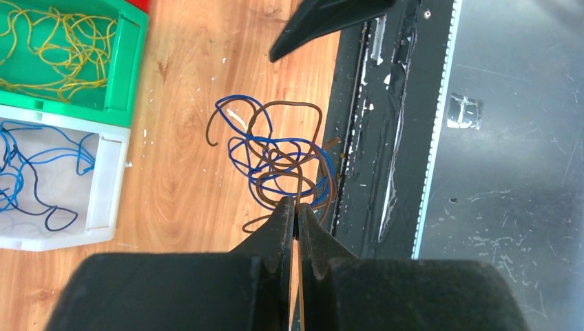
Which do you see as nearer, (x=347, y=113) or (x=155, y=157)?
(x=155, y=157)

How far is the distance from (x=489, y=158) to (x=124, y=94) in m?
0.484

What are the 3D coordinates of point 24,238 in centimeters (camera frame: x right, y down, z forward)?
(-23.6, 6.1, 25.4)

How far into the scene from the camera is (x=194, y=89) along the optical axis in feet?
1.150

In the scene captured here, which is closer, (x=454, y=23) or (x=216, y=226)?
(x=216, y=226)

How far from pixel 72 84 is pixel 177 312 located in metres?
0.368

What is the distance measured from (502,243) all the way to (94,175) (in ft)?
1.796

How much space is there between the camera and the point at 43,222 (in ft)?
0.950

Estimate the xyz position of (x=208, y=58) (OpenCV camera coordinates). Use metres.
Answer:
(-0.106, -0.131, 0.352)

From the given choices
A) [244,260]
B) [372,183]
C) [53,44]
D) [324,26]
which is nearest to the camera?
[244,260]

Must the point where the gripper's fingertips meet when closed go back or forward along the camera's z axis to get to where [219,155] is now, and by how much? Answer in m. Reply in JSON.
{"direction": "forward", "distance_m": 0.211}

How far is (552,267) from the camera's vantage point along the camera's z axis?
470 mm

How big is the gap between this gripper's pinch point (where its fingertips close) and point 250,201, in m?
0.230

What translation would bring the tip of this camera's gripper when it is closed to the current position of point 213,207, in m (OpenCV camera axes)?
(-0.101, 0.028, 0.213)

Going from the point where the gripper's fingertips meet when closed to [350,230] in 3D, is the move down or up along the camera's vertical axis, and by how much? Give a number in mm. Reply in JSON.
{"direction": "down", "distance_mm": 65}

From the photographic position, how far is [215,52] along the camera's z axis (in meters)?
0.353

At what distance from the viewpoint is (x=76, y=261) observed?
1.096ft

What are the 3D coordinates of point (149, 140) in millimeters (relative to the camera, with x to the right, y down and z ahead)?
(-171, -33, 343)

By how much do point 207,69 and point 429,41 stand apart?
300 millimetres

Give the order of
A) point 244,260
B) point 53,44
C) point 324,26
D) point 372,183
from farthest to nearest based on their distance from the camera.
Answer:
point 372,183 > point 53,44 > point 324,26 > point 244,260

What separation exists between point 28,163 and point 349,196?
1.196 ft

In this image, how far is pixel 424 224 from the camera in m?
0.420

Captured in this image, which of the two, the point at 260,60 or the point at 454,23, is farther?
the point at 454,23

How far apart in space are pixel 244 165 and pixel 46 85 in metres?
0.223

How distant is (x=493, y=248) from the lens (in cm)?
44.5

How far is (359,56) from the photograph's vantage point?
39.3 cm

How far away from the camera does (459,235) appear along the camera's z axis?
43.2cm
